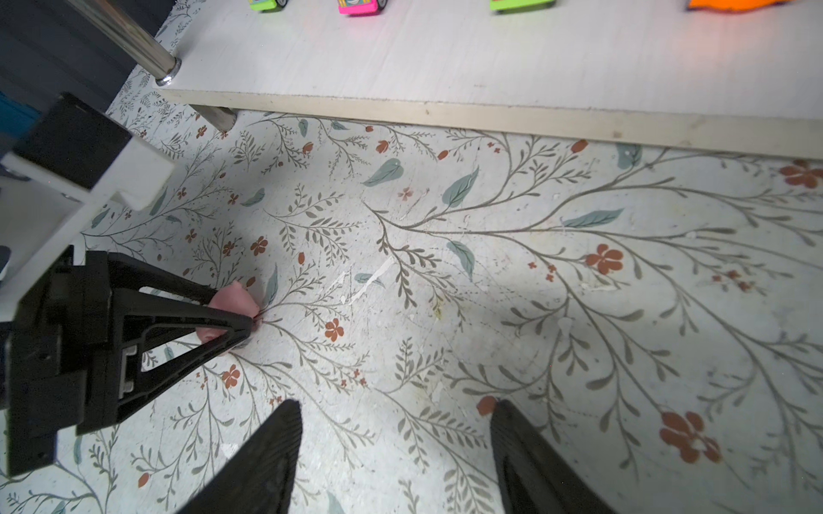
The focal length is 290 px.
How far vertically does the metal post at (155, 65) sit from the gripper's forward line, in the gripper's own frame?
Answer:
11.0 cm up relative to the gripper axis.
How far do I need to slide sideways to line up with the metal post at (155, 65)?
Answer:
Best guess: 20.9 cm to the left.
The metal post at (155, 65) — how far ahead of the fingertips along the approach axis?
Answer:
Close to 23.7 cm.
